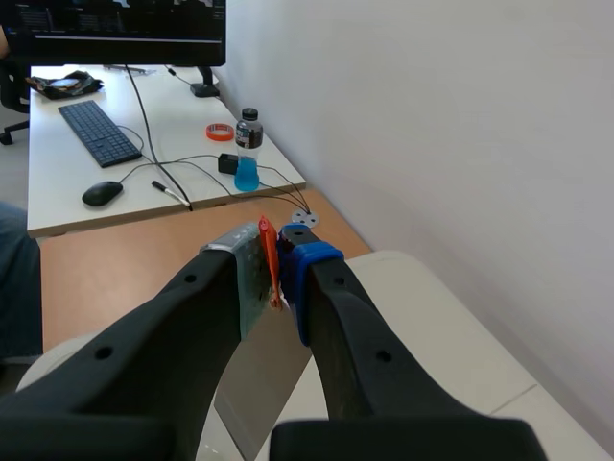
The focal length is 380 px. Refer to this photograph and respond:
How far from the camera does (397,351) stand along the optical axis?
0.218ft

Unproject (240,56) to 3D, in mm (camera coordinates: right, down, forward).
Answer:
(-267, -632, 1373)

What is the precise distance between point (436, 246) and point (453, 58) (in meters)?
0.34

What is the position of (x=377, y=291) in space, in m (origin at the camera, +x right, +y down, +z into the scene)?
(0.092, 0.090, 0.535)

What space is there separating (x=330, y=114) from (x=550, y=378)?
725 millimetres

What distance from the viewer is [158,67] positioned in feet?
5.21

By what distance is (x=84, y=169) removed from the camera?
0.99 metres

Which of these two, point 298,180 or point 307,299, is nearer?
point 307,299

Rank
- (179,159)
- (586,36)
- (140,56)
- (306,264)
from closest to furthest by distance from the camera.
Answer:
(306,264) → (586,36) → (179,159) → (140,56)

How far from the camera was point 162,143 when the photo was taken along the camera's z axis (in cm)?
113.5

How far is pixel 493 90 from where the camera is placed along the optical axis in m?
0.57

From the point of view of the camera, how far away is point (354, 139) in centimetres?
89.5

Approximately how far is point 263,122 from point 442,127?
0.79 meters

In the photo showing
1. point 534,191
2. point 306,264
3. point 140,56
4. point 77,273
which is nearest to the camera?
point 306,264

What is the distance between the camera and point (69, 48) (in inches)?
42.80

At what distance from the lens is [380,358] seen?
0.216 feet

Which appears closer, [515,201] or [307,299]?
[307,299]

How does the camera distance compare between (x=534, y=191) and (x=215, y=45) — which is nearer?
(x=534, y=191)

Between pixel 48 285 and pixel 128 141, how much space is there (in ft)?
1.71

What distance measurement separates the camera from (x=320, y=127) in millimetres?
1012

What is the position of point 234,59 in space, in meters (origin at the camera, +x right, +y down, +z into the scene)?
(-0.299, -0.645, 1.425)

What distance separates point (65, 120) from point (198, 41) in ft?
1.58

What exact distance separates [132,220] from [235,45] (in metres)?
0.83
